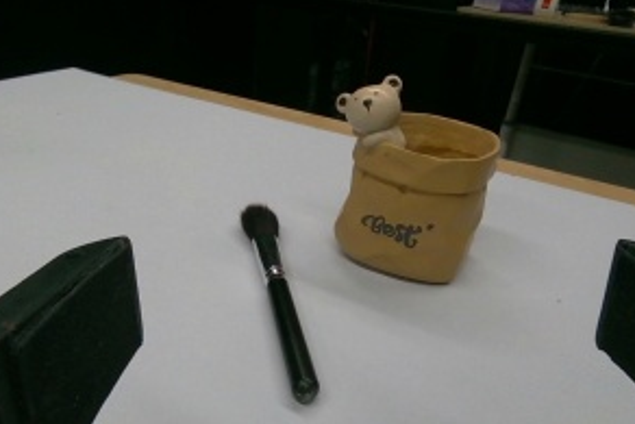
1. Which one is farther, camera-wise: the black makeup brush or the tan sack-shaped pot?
The black makeup brush.
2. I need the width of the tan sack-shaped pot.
Roughly 7.1 centimetres.
